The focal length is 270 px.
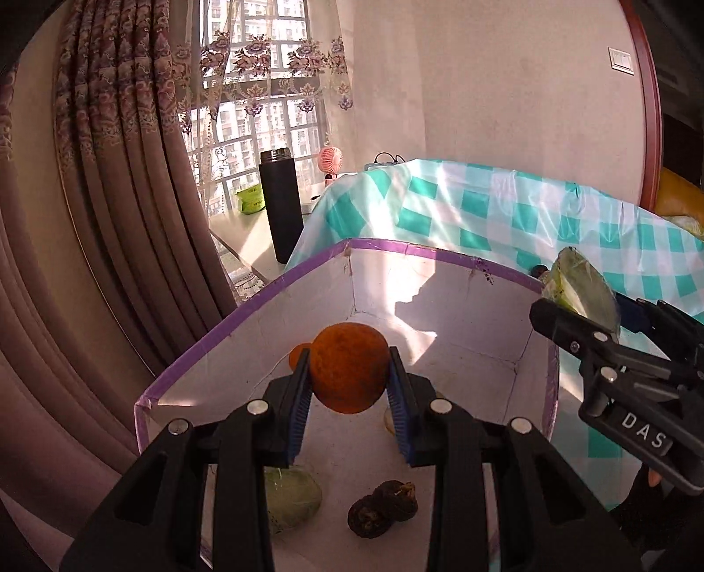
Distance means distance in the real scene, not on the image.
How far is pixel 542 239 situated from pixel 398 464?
0.504m

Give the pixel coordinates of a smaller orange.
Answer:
(296, 354)

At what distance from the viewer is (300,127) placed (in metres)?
1.177

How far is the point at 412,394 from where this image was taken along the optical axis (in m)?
0.083

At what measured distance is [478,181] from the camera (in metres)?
0.495

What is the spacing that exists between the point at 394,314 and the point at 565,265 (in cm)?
26.0

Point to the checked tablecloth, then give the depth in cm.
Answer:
[484,220], 48.6 cm

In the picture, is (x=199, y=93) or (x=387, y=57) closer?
(x=199, y=93)

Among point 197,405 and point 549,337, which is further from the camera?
point 197,405

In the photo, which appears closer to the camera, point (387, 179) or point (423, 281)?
point (423, 281)

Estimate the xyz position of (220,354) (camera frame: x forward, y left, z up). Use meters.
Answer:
(0.226, 0.122, -0.061)

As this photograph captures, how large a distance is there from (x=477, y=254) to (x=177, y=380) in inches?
17.31

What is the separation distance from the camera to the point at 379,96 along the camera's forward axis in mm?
872

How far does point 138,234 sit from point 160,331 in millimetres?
299

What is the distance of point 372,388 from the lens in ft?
0.330

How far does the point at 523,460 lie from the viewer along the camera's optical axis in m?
0.048

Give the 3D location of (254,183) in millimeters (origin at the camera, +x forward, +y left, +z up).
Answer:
(1167, 463, 501)

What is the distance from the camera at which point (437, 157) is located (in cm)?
90.2

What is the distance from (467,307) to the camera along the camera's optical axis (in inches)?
11.60

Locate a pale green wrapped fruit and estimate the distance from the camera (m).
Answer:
(291,497), 0.165 m
